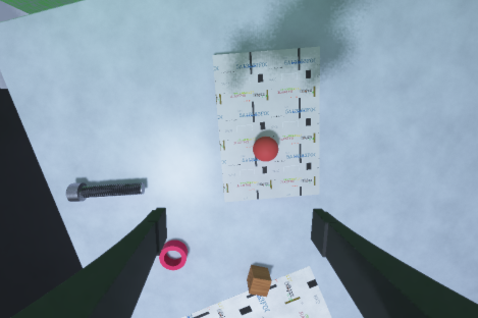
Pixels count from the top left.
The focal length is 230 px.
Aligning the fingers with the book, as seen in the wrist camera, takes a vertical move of 63 mm up.
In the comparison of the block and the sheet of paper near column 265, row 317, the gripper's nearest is the block.
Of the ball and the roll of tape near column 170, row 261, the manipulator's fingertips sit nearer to the ball.
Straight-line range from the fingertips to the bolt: 318 mm.
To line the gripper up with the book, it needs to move 75 mm right.
